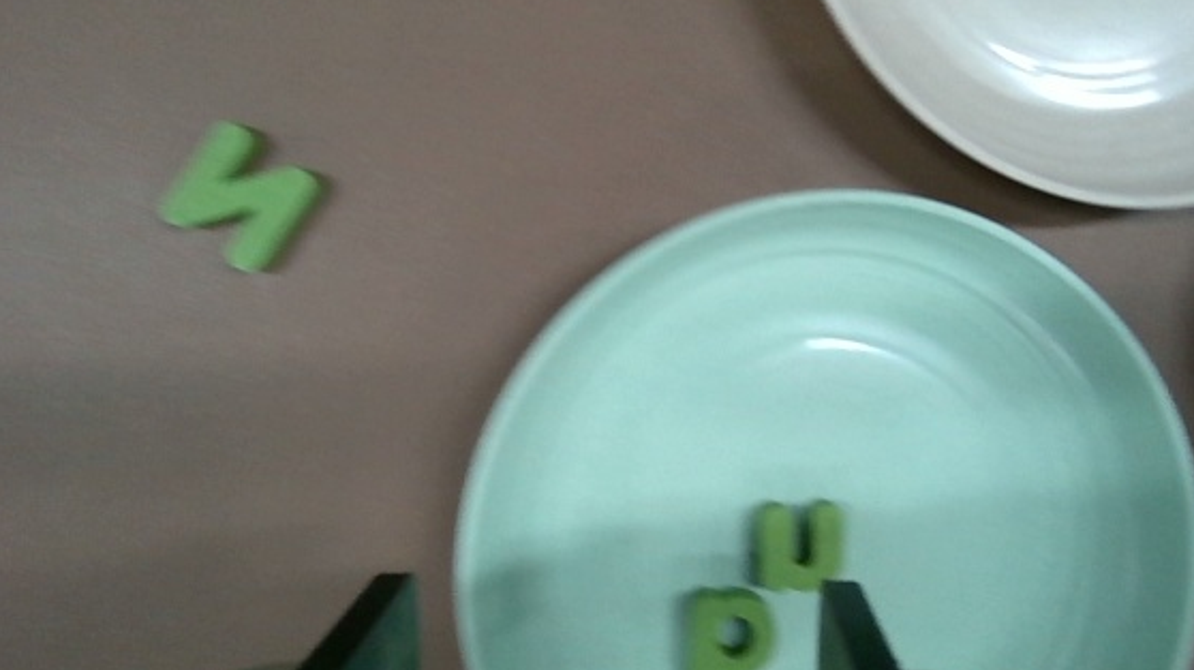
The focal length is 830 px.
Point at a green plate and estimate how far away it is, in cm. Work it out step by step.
Location: (985, 330)
Opposite edges: (454, 584), (1177, 415)
Apparent span = sqrt((1177 - 454)^2 + (584 - 415)^2) = 742 px
True span: about 19.6 cm
Distance = focal length * true span / apparent span = 830 * 19.6 / 742 = 21.9 cm
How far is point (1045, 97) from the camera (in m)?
0.240
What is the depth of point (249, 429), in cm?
22.7
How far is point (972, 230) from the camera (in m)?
0.218
